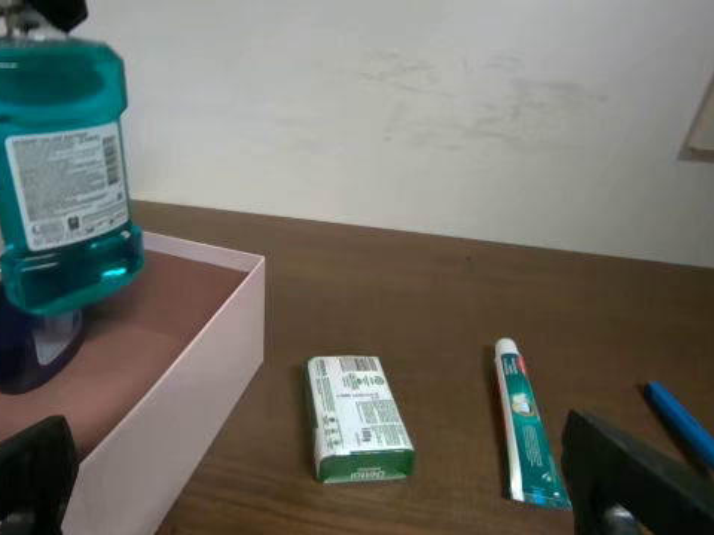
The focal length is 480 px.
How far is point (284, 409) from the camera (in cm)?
33.7
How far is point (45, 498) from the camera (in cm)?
8.5
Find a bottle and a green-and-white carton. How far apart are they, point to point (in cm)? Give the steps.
Bottle: at (37, 80), depth: about 20.5 cm
Green-and-white carton: at (362, 440), depth: about 28.1 cm
Offset across the image: about 23.3 cm
Depth offset = 28.1 - 20.5 = 7.6 cm
Distance = sqrt(offset across the image^2 + depth offset^2) = sqrt(23.3^2 + 7.6^2) = 24.5 cm
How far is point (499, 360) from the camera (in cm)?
37.3
